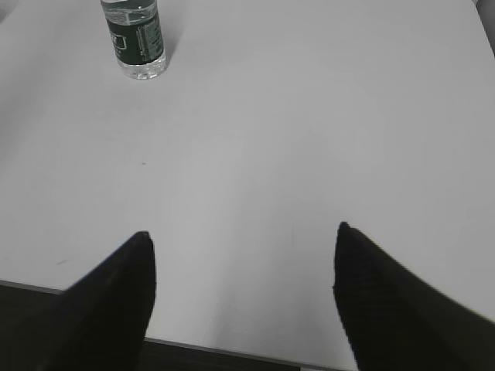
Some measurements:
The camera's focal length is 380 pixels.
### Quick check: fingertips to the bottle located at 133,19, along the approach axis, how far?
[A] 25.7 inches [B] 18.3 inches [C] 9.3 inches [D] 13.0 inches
D

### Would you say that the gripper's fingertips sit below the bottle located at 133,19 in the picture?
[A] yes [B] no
A

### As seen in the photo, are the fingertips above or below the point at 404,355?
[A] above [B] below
A

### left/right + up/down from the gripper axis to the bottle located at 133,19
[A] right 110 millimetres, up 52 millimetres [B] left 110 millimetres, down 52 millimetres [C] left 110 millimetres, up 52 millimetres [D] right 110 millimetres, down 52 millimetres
C

